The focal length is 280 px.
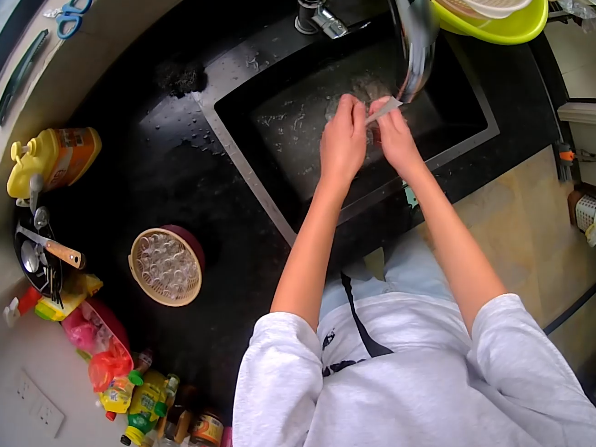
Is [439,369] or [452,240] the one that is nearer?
[439,369]

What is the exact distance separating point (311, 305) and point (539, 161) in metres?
1.746

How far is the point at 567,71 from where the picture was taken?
0.872 metres

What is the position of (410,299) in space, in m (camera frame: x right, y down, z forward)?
(0.221, 0.152, 0.514)

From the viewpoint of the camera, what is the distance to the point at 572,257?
136.2 centimetres

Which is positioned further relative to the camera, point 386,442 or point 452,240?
point 452,240

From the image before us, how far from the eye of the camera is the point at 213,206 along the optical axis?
534 millimetres

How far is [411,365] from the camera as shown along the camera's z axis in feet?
1.009

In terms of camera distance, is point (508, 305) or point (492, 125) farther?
point (492, 125)

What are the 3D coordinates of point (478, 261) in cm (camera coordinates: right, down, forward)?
(24.2, 5.0, 32.2)

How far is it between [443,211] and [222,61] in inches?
18.08

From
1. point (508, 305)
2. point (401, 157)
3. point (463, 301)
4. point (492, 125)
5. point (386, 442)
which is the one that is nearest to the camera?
point (386, 442)

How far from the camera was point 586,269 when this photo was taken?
1.378 m

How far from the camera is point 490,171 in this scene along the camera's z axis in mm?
485

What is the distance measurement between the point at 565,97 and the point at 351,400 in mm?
1908

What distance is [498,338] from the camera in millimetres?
249

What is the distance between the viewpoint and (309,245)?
0.370 metres

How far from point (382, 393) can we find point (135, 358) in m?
0.682

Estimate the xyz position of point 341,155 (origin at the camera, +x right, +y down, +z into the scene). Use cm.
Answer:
(5.9, -9.5, 38.3)

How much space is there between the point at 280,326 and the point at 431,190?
277 millimetres

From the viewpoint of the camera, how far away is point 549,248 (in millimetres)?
1356

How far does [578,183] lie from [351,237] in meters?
1.829

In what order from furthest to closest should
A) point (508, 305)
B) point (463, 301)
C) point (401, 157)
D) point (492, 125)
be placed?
point (492, 125)
point (401, 157)
point (463, 301)
point (508, 305)
